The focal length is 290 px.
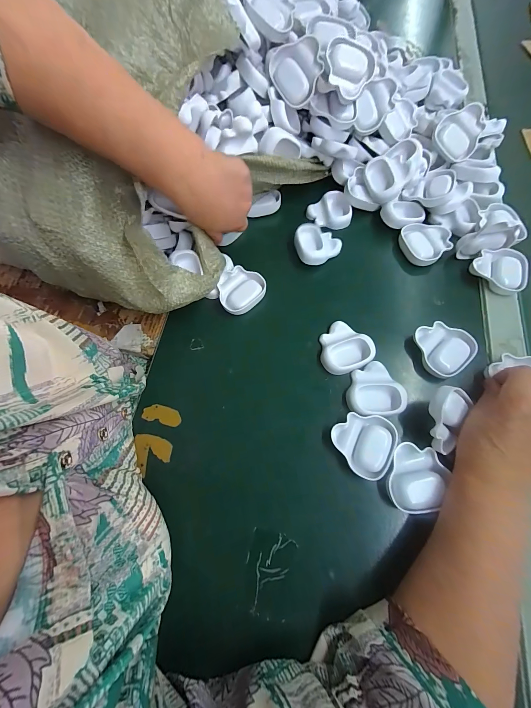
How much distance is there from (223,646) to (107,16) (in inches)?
22.79

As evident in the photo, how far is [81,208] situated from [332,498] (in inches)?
15.14

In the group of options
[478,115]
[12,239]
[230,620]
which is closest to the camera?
[230,620]

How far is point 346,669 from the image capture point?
21.4 cm

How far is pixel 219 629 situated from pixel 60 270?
0.39 metres

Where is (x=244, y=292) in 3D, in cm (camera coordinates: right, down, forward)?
(-2.7, -8.1, 37.2)

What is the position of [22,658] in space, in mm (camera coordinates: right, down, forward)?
(-109, 136, 127)

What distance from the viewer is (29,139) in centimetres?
26.8

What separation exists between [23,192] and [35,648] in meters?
0.35

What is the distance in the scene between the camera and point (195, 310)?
38.5cm

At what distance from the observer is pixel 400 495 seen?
0.28 m

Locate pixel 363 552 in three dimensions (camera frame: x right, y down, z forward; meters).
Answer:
(0.092, 0.187, 0.268)

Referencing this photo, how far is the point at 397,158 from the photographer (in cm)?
38.6

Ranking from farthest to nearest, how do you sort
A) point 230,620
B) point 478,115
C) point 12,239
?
point 478,115
point 12,239
point 230,620

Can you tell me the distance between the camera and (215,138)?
33.4cm

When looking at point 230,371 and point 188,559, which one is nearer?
point 188,559

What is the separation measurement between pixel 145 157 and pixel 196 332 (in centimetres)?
19.0

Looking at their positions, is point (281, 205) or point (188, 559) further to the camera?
point (281, 205)

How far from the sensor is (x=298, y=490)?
0.959ft

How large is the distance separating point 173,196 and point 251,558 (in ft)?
1.19

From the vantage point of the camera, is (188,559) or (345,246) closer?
(188,559)

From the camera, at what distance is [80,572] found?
0.539 ft

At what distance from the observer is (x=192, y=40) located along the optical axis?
11.45 inches
